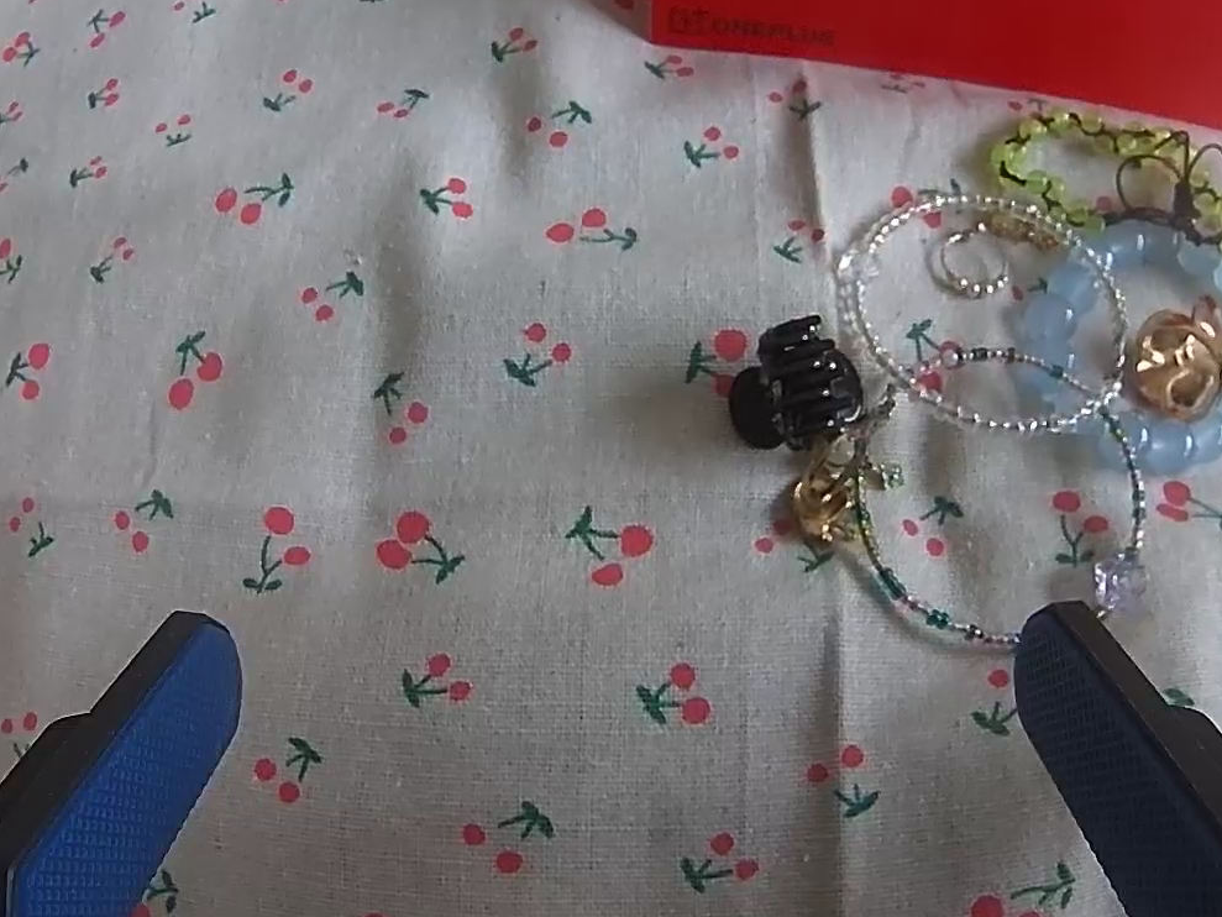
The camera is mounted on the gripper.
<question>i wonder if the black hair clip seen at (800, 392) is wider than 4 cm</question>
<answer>No.</answer>
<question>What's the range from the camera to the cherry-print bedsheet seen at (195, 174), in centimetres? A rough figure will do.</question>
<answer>20</answer>
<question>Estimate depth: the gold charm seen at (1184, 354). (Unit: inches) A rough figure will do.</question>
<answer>7</answer>
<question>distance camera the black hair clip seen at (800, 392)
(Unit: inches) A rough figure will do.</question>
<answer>6</answer>
